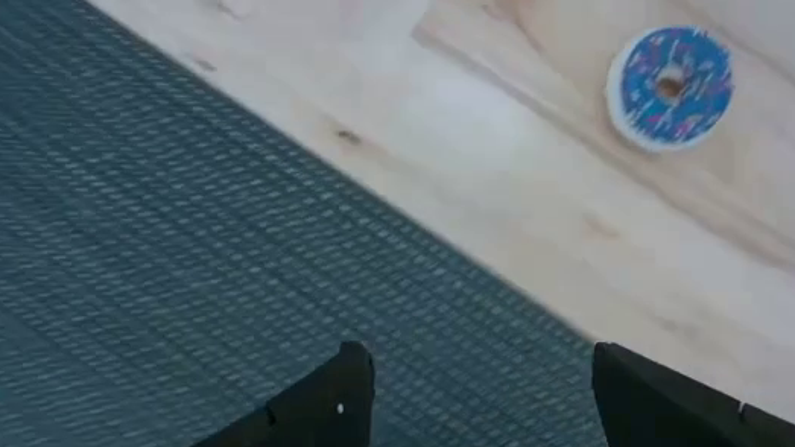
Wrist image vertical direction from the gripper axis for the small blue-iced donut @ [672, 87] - up
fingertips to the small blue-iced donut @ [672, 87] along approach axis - 4.6 inches
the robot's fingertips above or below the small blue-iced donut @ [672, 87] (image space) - below
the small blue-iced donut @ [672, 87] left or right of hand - right
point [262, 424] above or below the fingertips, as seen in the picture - below
